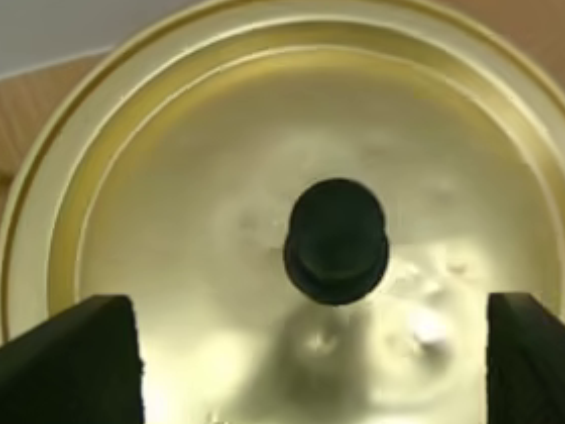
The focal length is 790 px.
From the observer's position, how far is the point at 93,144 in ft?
0.714

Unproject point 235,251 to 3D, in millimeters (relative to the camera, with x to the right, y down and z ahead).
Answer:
(-12, 10, 209)

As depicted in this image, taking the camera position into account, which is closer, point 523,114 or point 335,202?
point 335,202

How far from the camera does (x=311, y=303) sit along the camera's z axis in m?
0.204

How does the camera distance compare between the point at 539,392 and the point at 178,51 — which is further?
the point at 178,51

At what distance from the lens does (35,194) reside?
0.213m

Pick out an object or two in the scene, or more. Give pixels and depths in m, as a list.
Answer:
- lid (344,134): 0.220 m

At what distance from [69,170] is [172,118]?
30 mm

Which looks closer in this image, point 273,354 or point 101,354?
point 101,354

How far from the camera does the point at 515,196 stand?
0.215 meters

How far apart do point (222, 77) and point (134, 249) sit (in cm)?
5.4

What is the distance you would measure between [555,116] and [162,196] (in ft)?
0.371

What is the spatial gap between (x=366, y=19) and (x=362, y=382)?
0.103m

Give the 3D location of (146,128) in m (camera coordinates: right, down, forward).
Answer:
(-0.037, -0.023, 0.222)

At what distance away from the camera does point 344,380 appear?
0.655ft

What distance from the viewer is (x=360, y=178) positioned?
0.214m

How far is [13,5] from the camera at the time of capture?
0.273 m

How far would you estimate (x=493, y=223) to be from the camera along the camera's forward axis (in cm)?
21.2
